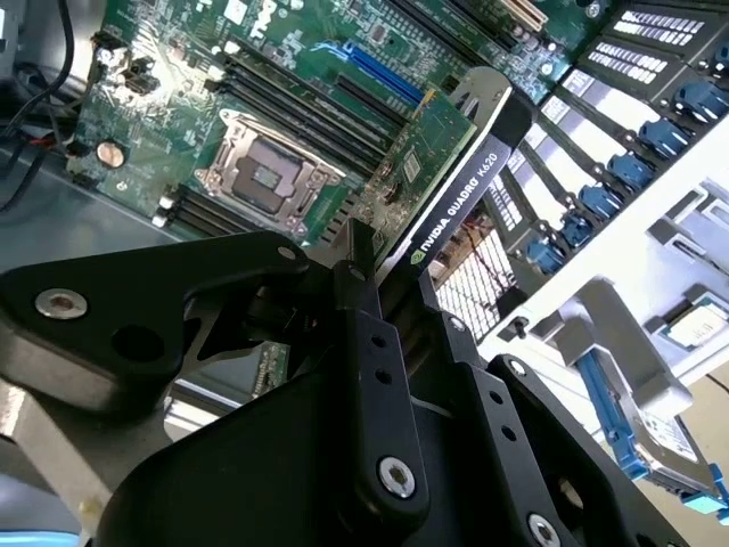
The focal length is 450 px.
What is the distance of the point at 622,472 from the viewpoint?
8.8cm

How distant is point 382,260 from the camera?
130 mm

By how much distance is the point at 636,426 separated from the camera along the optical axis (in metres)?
0.369

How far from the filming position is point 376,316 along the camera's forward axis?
4.19 inches

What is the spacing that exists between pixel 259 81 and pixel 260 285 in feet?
0.869

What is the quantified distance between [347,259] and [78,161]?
0.338 meters

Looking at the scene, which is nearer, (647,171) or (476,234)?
(647,171)

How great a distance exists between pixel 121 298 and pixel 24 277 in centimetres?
1.3

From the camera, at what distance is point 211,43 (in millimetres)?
310

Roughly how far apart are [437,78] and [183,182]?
0.216m

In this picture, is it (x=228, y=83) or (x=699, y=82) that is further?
(x=228, y=83)

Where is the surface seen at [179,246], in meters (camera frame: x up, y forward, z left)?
(0.005, 0.089, 0.037)

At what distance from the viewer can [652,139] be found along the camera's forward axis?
217 mm

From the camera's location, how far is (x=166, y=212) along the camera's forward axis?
0.367 metres

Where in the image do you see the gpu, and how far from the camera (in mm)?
(456, 193), 122 mm

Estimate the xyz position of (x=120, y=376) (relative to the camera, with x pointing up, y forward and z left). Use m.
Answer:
(-0.014, 0.060, 0.033)

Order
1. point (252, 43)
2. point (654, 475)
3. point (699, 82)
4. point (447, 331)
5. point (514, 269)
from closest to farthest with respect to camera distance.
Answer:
point (447, 331)
point (699, 82)
point (514, 269)
point (252, 43)
point (654, 475)

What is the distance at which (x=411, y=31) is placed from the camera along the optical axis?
301mm
